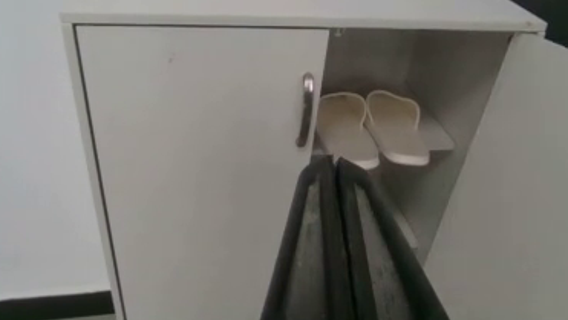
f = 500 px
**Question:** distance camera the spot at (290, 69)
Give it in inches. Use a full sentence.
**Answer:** Measured from the camera, the spot at (290, 69) is 20.5 inches away.

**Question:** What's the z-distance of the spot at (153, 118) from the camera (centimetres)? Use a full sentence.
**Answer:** The spot at (153, 118) is at a depth of 51.5 centimetres.

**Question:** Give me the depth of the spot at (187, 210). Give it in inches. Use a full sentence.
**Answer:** The distance between the lens and the spot at (187, 210) is 23.5 inches.

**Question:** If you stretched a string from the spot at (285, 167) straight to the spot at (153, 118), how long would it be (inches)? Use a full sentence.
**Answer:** As the crow flies, the spot at (285, 167) to the spot at (153, 118) is 6.4 inches.

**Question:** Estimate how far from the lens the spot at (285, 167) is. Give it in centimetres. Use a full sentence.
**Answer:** The estimated depth of the spot at (285, 167) from the camera is 59.4 centimetres.

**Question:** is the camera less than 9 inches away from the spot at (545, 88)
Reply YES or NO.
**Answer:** NO.

